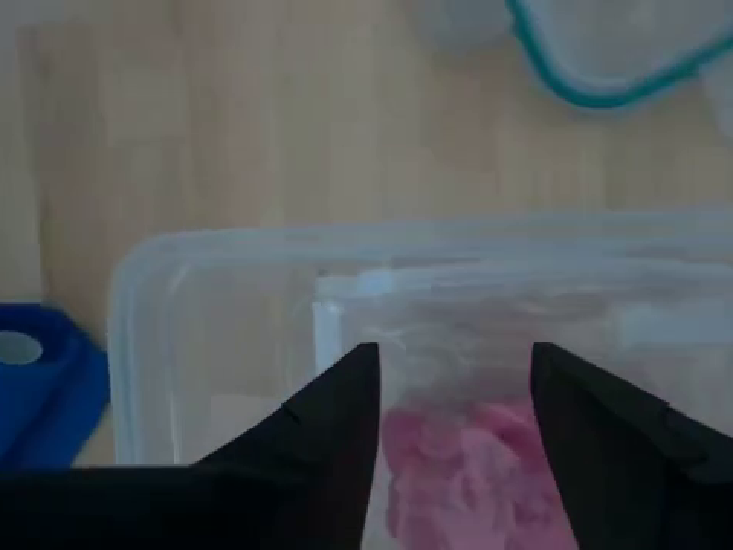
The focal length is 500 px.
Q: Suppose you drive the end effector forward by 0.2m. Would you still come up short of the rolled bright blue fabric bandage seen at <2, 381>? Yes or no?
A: no
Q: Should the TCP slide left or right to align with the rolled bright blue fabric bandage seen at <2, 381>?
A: I'm going with left.
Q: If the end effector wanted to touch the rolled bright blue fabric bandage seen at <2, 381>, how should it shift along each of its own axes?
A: It's 0.183m left, 0.058m down and 0.082m forward in the gripper's frame.
